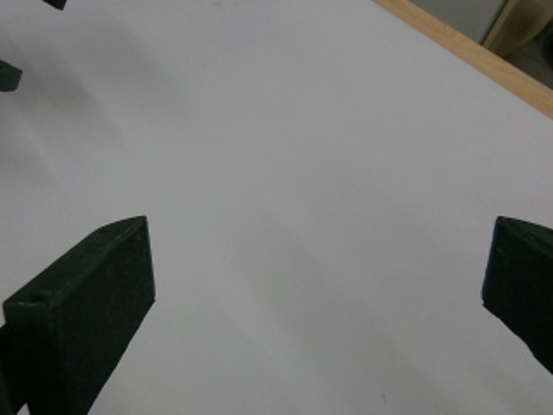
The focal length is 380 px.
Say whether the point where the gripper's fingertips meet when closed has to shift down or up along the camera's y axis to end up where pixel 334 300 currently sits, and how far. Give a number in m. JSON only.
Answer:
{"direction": "down", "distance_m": 0.054}

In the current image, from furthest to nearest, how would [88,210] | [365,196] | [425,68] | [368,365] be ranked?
[425,68] → [365,196] → [88,210] → [368,365]

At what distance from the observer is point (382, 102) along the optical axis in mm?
360

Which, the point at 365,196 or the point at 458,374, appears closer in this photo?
the point at 458,374

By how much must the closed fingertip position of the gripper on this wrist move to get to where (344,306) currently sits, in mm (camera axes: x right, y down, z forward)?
(32, 57, 128)

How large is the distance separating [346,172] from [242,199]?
89 mm

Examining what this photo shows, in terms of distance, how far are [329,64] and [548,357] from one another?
0.359 m

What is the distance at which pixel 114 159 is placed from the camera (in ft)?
0.954

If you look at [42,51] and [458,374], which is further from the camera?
[42,51]

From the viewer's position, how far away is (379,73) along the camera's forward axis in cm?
38.6

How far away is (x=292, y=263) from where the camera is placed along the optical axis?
0.833 ft

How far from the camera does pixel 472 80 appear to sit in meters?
0.395

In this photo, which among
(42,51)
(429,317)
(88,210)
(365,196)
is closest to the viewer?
(429,317)

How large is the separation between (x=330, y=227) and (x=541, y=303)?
198 millimetres

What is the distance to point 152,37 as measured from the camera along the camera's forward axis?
0.385 m

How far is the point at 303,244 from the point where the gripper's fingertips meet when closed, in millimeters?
153

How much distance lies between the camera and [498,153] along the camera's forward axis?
1.102 feet

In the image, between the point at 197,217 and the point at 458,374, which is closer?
the point at 458,374

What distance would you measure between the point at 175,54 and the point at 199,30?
0.165 ft

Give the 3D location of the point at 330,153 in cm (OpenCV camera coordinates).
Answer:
(4.6, -4.6, 31.5)

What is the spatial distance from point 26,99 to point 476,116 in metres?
0.409

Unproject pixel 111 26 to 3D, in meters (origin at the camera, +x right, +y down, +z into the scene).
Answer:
(-0.170, -0.187, 0.390)

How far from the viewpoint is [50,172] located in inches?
10.99

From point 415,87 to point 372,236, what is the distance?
0.193 metres

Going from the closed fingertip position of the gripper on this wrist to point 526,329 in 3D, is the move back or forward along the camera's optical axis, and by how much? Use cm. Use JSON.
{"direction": "back", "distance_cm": 3.1}

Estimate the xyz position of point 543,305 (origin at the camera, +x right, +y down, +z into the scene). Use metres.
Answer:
(0.056, 0.020, 0.076)

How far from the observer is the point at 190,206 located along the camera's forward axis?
0.896ft
